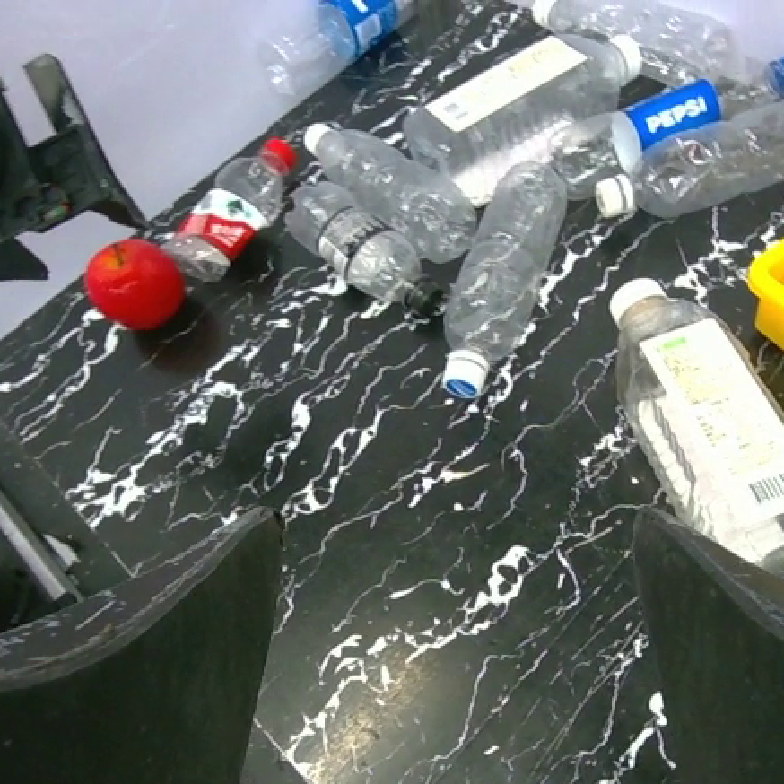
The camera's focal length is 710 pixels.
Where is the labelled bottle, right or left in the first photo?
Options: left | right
right

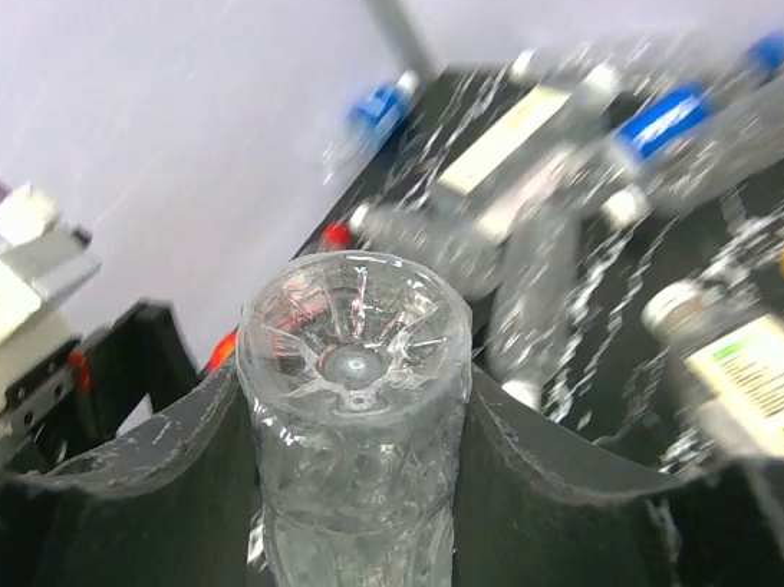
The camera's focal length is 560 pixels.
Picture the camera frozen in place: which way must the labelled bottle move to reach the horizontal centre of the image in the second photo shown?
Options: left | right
left

